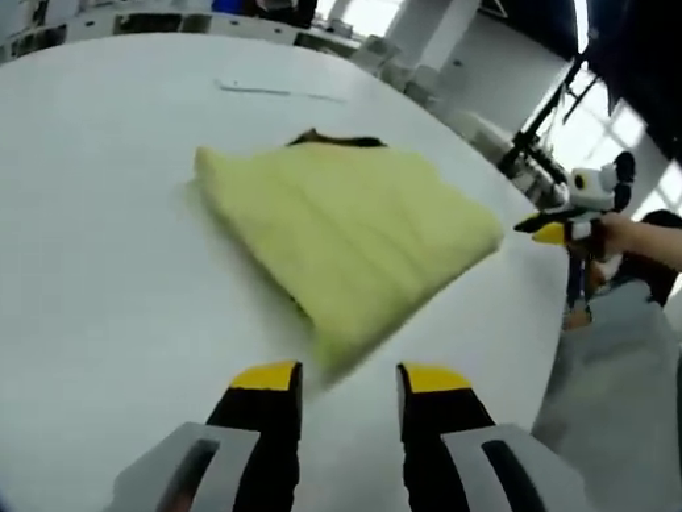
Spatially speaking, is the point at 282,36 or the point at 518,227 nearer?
the point at 518,227

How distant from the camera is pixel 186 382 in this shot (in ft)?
0.38

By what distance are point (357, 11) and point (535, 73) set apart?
365.8cm

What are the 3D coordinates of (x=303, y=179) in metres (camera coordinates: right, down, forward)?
(-0.032, -0.064, 0.227)

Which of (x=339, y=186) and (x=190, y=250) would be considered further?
(x=339, y=186)

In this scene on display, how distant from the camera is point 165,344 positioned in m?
0.12

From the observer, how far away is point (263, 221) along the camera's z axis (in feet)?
0.56

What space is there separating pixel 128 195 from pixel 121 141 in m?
0.09

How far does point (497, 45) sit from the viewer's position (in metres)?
3.14

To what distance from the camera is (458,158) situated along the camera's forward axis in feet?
1.92

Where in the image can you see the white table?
[61, 266]

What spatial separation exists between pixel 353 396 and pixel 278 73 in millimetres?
611

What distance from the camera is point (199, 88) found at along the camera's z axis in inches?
12.82

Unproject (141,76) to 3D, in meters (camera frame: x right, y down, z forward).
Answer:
(-0.329, -0.287, 0.296)

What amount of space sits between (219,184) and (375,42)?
264.1cm

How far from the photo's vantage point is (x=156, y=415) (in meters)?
0.10

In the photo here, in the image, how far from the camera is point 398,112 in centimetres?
64.2

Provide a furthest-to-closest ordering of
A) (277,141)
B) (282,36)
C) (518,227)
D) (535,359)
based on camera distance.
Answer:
(282,36) > (518,227) > (277,141) > (535,359)
